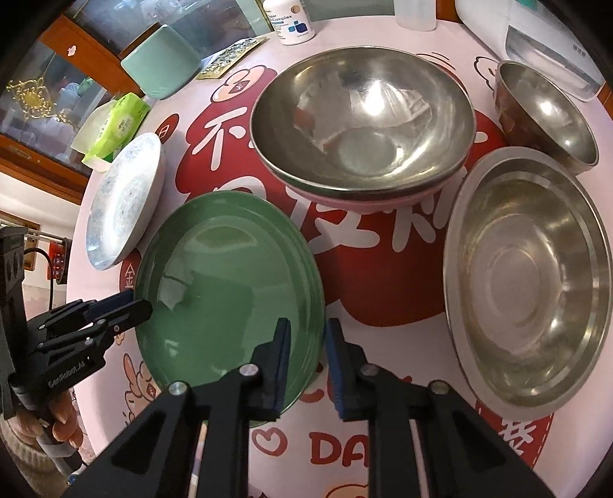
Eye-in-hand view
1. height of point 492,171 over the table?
0.049 m
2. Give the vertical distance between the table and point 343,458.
0.000 m
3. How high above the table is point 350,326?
0.000 m
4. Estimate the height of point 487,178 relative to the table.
0.048 m
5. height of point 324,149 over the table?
0.035 m
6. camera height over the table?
0.147 m
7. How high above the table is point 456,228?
0.049 m
